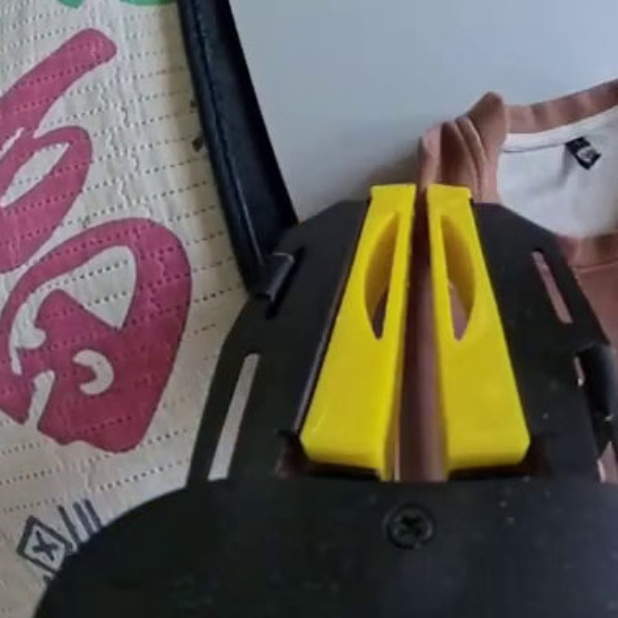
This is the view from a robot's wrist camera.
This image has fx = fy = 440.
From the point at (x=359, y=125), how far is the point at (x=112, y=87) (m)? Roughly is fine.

Around 0.16 meters.

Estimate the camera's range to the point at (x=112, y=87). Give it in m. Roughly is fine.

Around 0.24 meters.

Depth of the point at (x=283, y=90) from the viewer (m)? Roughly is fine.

Around 0.25 meters.

